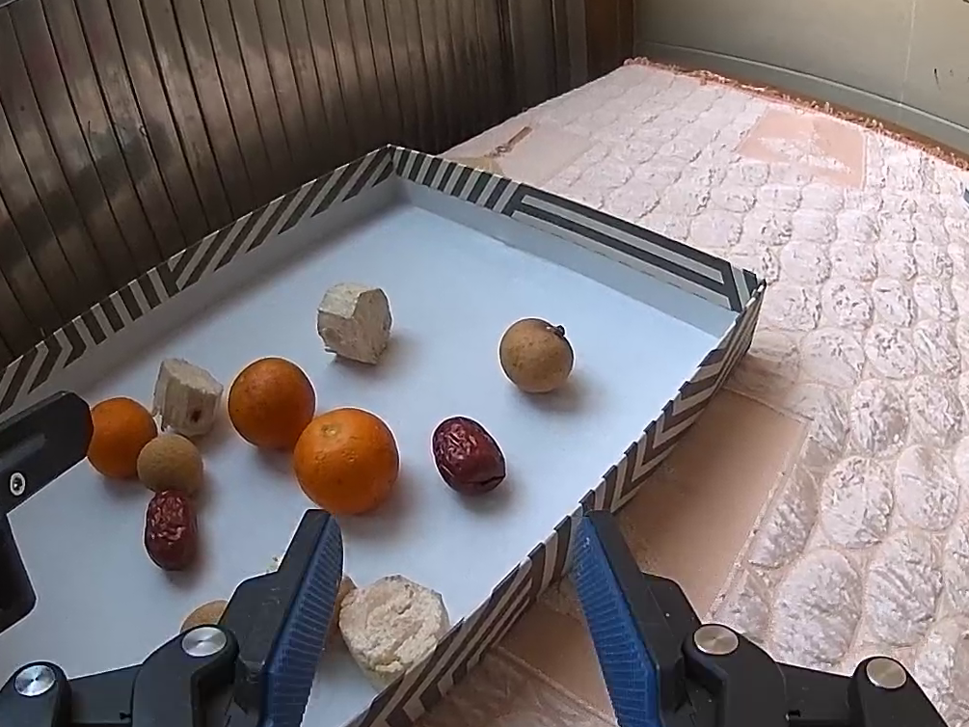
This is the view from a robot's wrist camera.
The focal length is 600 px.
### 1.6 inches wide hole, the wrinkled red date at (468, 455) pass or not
Yes

